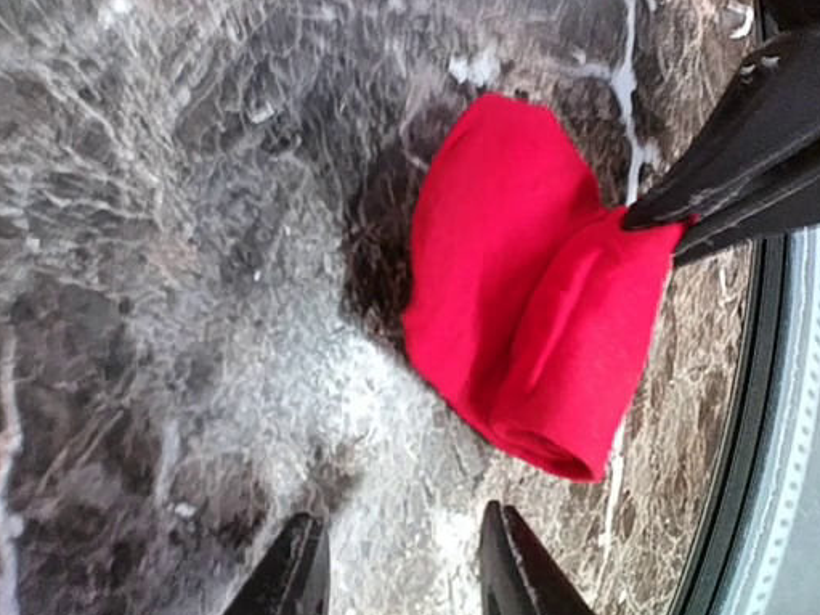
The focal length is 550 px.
Input: Work out where to send the fingers, relative to themselves, to reach the red fabric sock. (Unit: meters) Count right and up and forward as positive.
Output: [0.030, 0.016, 0.047]
